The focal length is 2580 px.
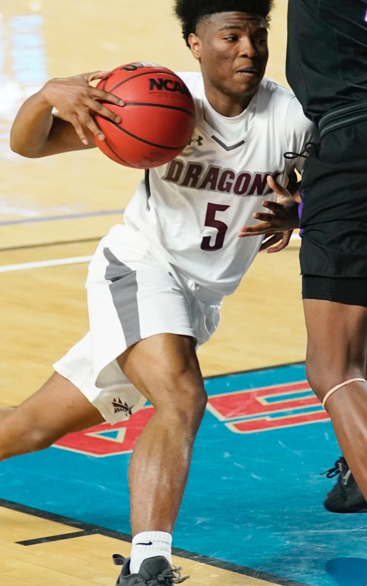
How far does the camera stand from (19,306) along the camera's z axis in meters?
14.1

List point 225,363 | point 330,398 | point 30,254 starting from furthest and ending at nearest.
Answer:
1. point 30,254
2. point 225,363
3. point 330,398

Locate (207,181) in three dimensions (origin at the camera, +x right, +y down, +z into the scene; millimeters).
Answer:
(76, -355, 8199)

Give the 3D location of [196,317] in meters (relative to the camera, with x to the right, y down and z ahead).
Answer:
(0.04, 0.08, 8.42)

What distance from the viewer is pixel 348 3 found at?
24.3ft

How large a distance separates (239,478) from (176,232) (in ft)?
5.71

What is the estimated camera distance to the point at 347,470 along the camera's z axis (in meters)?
9.08

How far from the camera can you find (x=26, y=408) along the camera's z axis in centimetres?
870

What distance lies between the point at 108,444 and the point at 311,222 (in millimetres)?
3153

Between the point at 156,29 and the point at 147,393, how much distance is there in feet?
67.8

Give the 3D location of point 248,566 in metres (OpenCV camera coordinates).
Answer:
(0.21, 0.87, 8.22)

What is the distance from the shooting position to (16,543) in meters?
8.63

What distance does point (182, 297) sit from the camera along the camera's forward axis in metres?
8.22

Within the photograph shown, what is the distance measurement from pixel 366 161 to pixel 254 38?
870 mm

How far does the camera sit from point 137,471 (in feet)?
24.4

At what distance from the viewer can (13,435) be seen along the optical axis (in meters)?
8.73

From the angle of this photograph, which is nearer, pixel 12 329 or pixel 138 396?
pixel 138 396

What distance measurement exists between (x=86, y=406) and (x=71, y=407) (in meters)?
0.06

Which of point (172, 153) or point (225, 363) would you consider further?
point (225, 363)

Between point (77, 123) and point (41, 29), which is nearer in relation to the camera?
point (77, 123)

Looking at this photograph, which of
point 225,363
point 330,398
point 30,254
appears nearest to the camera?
point 330,398

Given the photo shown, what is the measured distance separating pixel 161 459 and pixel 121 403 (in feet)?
3.55

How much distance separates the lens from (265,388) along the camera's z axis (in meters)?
11.8
